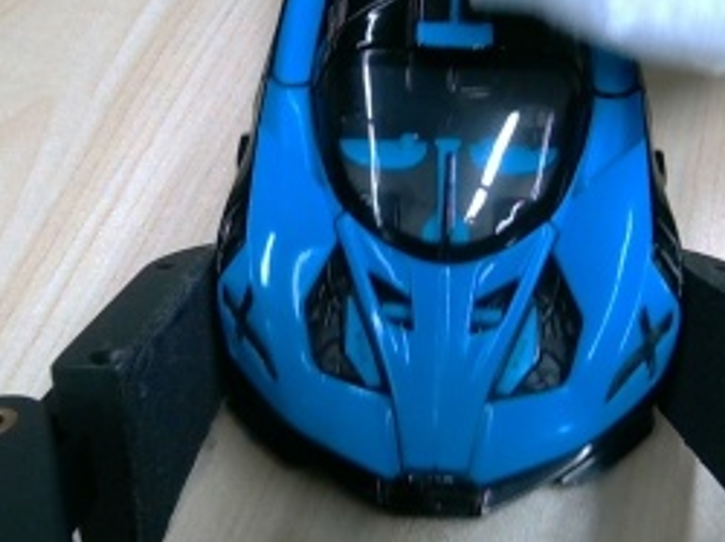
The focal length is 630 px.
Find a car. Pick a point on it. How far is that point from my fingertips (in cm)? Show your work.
Where the fingertips would meet: at (433, 285), depth ≈ 11.4 cm
Car: at (450, 262), depth ≈ 8.0 cm
Forward = object depth - fingertip depth = 8.0 - 11.4 = -3.4 cm
Right of the fingertips ≈ -0.1 cm
Down from the fingertips ≈ -0.5 cm
Distance = sqrt(forward^2 + right^2 + down^2) = sqrt((-3.4)^2 + (-0.1)^2 + (-0.5)^2) = 3.4 cm
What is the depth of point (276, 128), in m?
0.089
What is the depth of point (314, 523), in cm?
9.6
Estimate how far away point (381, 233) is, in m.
0.082
